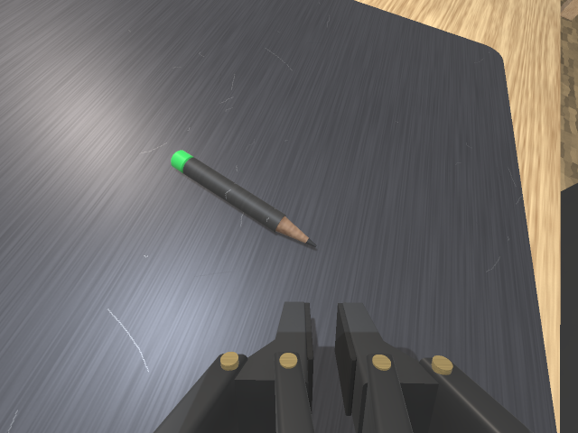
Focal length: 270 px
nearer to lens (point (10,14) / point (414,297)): Point (414,297)
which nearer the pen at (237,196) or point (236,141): The pen at (237,196)
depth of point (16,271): 115 millimeters
